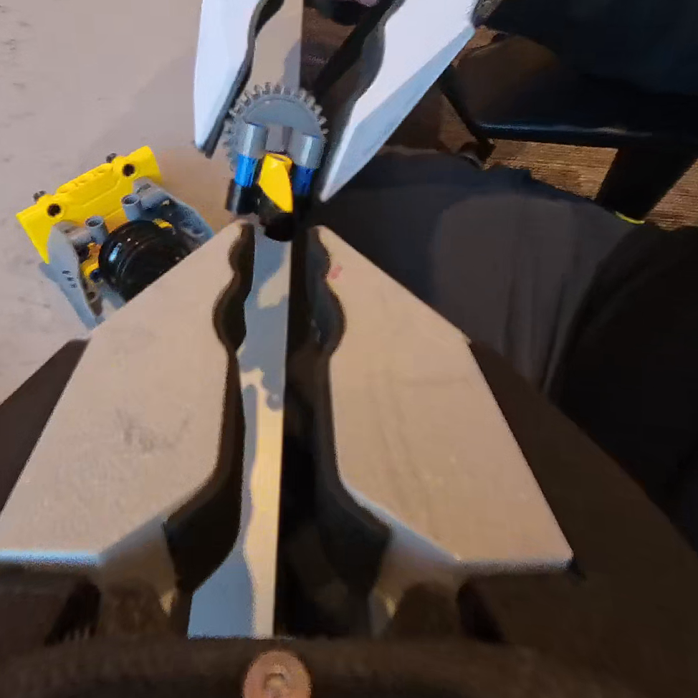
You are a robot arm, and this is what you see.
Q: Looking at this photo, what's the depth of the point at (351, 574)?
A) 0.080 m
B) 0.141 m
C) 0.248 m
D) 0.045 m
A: A
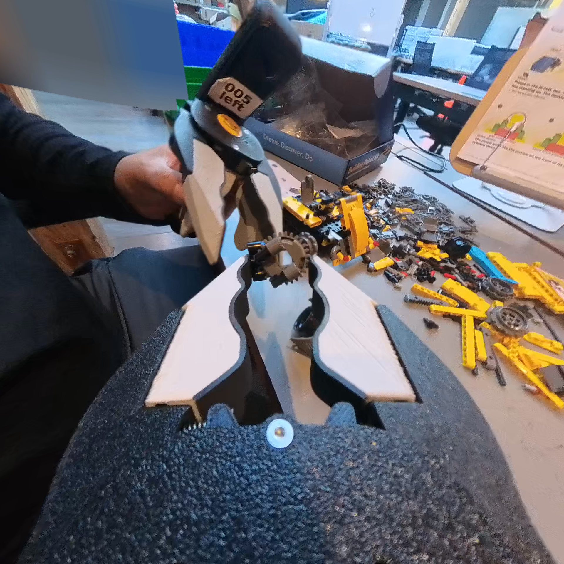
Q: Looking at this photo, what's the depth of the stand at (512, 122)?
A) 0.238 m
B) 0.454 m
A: B
